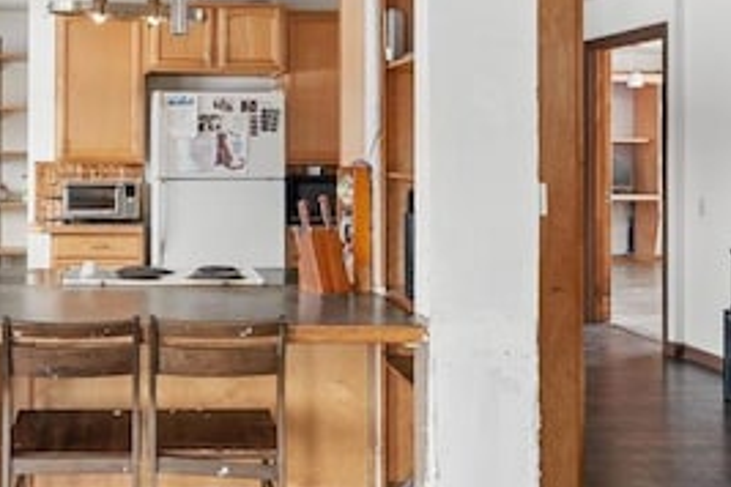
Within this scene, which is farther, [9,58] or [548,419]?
[9,58]

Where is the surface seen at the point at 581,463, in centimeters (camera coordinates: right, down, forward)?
(79, 82, 401)

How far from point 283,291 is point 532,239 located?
0.89 metres

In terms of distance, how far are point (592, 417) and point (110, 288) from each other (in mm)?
2694

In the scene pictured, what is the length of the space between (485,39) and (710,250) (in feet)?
12.6

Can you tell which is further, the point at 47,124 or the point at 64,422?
the point at 47,124

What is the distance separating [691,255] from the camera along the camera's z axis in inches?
254

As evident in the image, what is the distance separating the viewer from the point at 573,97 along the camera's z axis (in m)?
3.63

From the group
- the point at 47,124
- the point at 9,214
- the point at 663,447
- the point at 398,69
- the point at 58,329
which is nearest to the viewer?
the point at 58,329

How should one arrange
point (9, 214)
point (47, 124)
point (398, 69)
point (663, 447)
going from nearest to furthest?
point (398, 69), point (663, 447), point (47, 124), point (9, 214)

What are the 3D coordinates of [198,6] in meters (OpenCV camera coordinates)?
(-1.01, -1.45, 5.73)

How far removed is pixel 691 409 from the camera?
533cm

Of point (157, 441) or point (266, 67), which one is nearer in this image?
point (157, 441)

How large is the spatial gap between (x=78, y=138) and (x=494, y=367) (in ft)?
12.1

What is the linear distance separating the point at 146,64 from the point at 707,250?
355 centimetres

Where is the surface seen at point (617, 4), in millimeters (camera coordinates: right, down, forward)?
(1699, -1678, 7045)

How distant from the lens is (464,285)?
2.90 m

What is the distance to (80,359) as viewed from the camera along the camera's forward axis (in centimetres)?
257

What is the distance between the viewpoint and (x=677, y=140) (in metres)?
6.52

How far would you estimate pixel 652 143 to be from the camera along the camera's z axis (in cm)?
1106

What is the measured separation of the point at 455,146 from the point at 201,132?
3.07 m

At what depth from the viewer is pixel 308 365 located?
345 cm

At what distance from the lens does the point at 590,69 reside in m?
7.36
